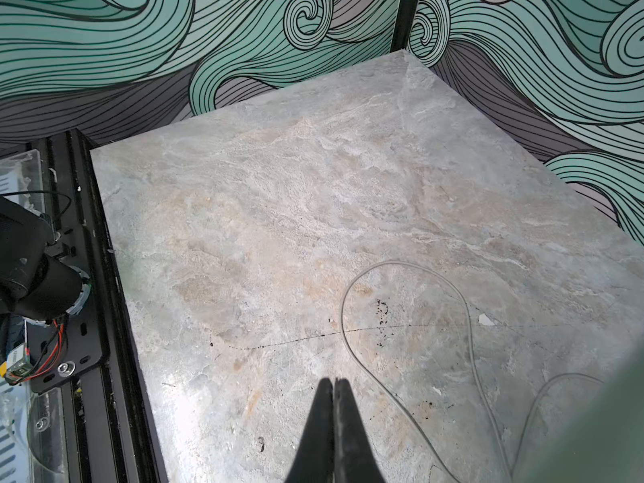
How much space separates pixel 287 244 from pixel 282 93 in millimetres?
342

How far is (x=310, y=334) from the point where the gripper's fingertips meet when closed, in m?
0.261

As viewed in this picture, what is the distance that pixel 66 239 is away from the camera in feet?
1.290

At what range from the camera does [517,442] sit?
0.297m

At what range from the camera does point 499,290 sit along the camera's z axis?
1.244 feet

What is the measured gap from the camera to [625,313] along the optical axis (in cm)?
36.6

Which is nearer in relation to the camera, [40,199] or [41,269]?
[41,269]

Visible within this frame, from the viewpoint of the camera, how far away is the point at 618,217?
1.463ft

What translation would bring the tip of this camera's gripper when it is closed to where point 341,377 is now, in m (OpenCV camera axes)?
(0.022, 0.102, 0.230)

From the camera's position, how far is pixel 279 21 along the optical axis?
540 mm

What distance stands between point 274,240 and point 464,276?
28.3 centimetres

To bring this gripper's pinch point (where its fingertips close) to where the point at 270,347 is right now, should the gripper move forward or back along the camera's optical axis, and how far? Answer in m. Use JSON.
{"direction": "forward", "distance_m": 0.246}

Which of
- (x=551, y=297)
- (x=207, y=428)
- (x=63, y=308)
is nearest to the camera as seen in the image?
(x=207, y=428)

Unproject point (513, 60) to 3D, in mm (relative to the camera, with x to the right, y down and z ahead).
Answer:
(364, -323, 497)

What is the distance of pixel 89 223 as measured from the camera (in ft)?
1.369

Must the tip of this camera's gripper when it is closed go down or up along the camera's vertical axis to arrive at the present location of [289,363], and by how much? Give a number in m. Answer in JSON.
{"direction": "down", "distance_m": 0.089}

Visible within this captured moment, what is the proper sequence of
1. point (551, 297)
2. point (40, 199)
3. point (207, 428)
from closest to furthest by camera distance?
point (207, 428), point (551, 297), point (40, 199)

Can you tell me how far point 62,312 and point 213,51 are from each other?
470 mm

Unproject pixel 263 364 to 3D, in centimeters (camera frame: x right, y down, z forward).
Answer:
(-6.9, 13.9, 33.1)

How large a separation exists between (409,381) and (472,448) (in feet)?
0.286

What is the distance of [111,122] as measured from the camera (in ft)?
1.729

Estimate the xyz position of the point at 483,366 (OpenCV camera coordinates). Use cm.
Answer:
(20.1, 14.5, 33.3)

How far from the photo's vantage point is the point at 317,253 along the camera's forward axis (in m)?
0.402

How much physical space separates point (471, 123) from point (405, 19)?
0.319 meters

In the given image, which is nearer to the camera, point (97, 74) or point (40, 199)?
point (40, 199)

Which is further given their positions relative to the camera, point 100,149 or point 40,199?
point 100,149

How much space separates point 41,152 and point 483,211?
75.0 centimetres
